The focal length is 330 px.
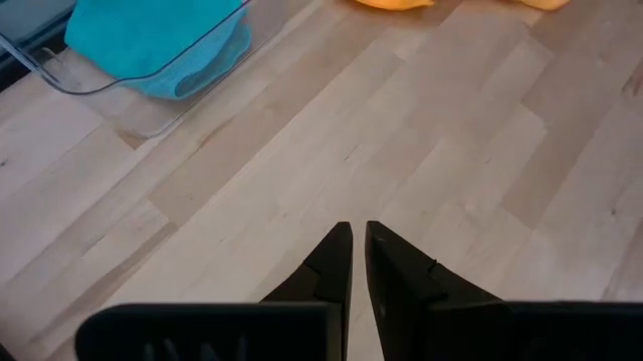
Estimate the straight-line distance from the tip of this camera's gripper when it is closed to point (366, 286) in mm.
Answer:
228

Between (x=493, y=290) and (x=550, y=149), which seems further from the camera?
(x=550, y=149)

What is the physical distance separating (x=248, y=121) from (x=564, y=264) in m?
0.375

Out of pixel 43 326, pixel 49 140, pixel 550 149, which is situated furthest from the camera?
pixel 550 149

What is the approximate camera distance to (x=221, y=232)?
321mm

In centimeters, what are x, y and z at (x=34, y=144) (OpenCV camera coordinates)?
(-29.2, -3.9, 32.5)

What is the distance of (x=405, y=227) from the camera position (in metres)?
0.341

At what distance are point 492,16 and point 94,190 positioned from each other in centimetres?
52.3

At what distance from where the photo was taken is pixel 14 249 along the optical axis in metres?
0.298

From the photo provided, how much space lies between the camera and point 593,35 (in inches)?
17.46

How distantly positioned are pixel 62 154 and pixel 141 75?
0.112 meters

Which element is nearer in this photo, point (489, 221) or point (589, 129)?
point (489, 221)

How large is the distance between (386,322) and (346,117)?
1.011 feet

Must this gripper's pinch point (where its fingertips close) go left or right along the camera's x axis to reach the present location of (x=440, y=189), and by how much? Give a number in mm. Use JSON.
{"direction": "right", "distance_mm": 118}

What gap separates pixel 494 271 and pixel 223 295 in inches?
10.84

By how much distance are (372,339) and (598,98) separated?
0.415 meters

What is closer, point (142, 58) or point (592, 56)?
point (142, 58)

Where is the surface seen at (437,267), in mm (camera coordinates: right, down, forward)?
(26, 19, 73)

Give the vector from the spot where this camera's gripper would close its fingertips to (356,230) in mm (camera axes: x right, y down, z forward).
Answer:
(23, 29, 226)

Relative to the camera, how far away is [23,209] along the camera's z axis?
0.307 meters

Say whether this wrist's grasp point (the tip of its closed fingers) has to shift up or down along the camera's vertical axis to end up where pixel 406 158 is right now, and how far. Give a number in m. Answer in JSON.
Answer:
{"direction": "up", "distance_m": 0.047}

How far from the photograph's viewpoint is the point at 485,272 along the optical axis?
1.104 ft

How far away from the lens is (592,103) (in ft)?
1.349

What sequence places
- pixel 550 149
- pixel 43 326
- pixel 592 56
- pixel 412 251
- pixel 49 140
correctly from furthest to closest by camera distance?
pixel 592 56 → pixel 550 149 → pixel 49 140 → pixel 43 326 → pixel 412 251

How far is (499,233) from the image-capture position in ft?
1.148

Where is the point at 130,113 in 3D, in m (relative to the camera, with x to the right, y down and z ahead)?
(-0.207, -0.075, 0.344)

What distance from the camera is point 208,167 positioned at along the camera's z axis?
337 mm
